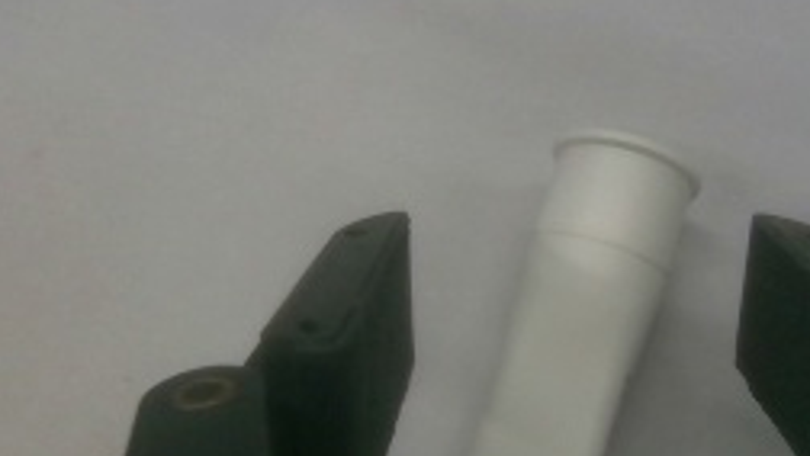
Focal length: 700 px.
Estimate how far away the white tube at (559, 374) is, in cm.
10.9
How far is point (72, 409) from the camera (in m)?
0.136
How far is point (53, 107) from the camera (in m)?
0.161
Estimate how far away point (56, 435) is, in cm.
13.4
